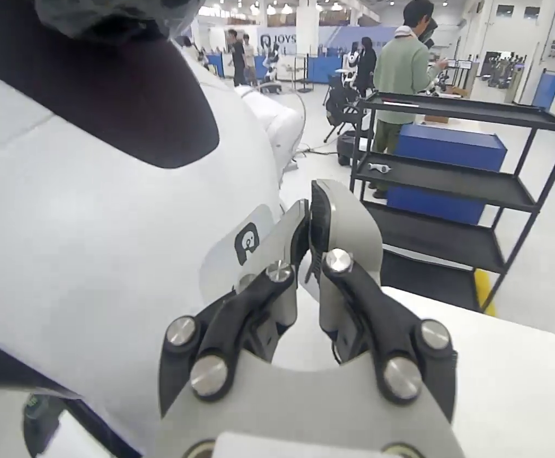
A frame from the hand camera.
Depth estimate for pixel (499, 16), please.
Answer:
~4.51m
In this photo, does pixel (166, 293) lie less than 0.1m from the point the shot was taken from?
Answer:
No
Pixel (307, 6) and pixel (166, 293): distance?
Answer:
~7.03m
At what distance from the camera does pixel (62, 133) appear?
Answer:
~0.14m
What is the depth value of pixel (307, 6)?
Answer:
~5.13m
Estimate depth: pixel (48, 343).
Answer:
~0.15m
